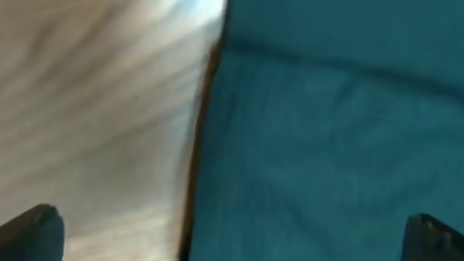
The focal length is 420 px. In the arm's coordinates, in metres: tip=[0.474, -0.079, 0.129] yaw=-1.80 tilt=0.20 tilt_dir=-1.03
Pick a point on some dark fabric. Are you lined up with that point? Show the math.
Dark fabric: at (428, 82)
Where the gripper would land: (198, 66)
Error right in the image ≈ 0.137 m
Error up in the image ≈ -0.013 m
Image right, in the arm's axes = (cos(yaw), sin(yaw)) = (cos(-1.80), sin(-1.80)) = (-0.227, -0.974)
Image up, in the arm's axes = (-sin(yaw), cos(yaw)) = (0.974, -0.227)
Move = error right · image right + error up · image up = 0.137 · (-0.227, -0.974) + (-0.013) · (0.974, -0.227) = (-0.044, -0.130) m
New position = tip + move = (0.474, -0.079) + (-0.044, -0.130) = (0.430, -0.209) m
Length of the move = √((-0.044)² + (-0.130)²) = 0.137 m
Lined up (within 0.02 m)? 0.137 ≥ 0.02, so no
